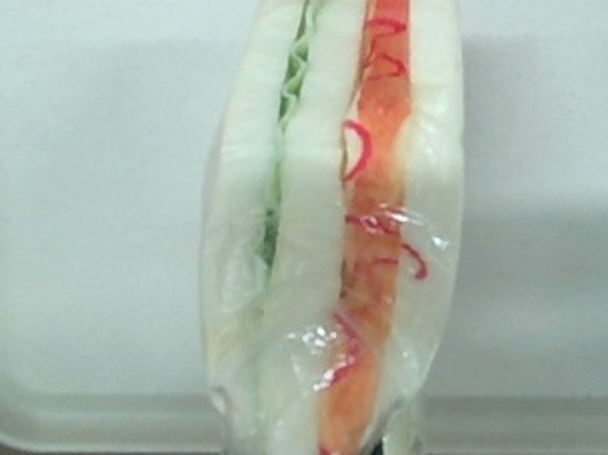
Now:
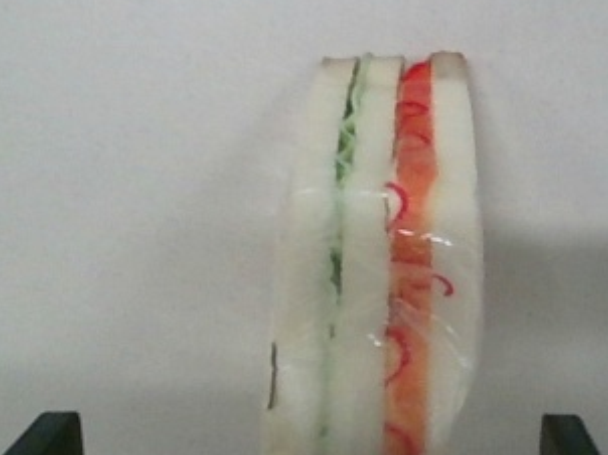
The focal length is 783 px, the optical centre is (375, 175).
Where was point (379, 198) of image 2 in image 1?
moved
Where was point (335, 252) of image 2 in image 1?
moved
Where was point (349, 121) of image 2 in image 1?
moved
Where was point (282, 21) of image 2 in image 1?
out of view
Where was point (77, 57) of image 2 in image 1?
out of view
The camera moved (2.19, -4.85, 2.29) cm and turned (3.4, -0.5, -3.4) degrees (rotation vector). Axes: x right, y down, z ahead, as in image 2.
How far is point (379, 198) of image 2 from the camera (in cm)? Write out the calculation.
Match in image 1: it moved, so can't triangulate
Depth by eye ~ 19.6 cm
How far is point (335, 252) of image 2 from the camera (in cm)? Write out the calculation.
Match in image 1: it moved, so can't triangulate
Depth by eye ~ 19.4 cm
